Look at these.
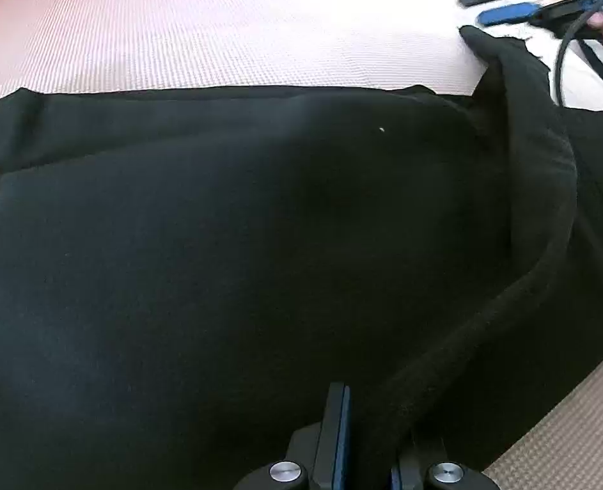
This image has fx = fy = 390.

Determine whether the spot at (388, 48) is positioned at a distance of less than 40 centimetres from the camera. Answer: yes
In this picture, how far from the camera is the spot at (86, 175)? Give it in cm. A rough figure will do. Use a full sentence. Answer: The camera sees the spot at (86, 175) at a depth of 15 centimetres.
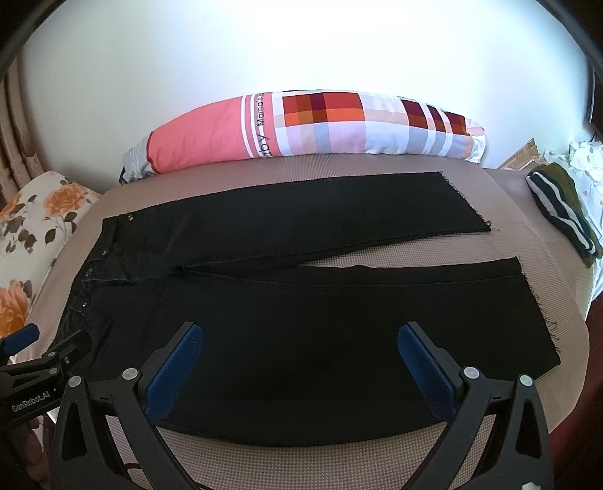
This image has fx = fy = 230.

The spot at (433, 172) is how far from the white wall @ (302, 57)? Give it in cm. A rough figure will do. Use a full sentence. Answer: The segment joining the white wall @ (302, 57) and the spot at (433, 172) has a length of 42 centimetres.
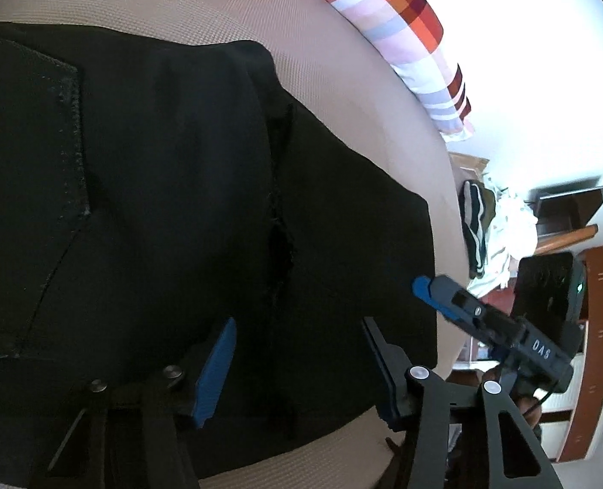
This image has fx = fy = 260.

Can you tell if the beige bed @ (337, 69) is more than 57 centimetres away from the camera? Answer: no
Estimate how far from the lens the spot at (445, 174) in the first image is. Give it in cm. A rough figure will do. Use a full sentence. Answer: In camera coordinates, the spot at (445, 174) in the first image has a depth of 19 centimetres.
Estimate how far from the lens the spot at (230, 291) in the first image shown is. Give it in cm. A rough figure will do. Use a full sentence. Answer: The camera is separated from the spot at (230, 291) in the first image shown by 14 centimetres.
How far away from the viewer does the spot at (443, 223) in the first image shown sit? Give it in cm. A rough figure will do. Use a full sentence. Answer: Along the camera's viewing axis, the spot at (443, 223) in the first image shown is 17 centimetres out.
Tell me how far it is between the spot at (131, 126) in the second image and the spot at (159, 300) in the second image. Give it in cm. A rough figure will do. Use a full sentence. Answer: The vector from the spot at (131, 126) in the second image to the spot at (159, 300) in the second image has a length of 62 centimetres.
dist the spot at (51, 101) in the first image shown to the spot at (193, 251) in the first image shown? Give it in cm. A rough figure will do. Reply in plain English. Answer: Straight-line distance, the spot at (51, 101) in the first image shown to the spot at (193, 251) in the first image shown: 13 centimetres.
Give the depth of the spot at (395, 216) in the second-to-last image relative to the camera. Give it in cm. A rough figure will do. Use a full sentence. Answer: From where the picture was taken, the spot at (395, 216) in the second-to-last image is about 35 centimetres away.
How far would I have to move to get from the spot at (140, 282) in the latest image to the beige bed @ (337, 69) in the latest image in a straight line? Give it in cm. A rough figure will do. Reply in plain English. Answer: Straight-line distance, the spot at (140, 282) in the latest image to the beige bed @ (337, 69) in the latest image: 30 centimetres.
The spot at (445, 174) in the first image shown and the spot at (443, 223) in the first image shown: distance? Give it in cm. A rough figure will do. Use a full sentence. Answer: A straight line from the spot at (445, 174) in the first image shown to the spot at (443, 223) in the first image shown would be 3 centimetres long.
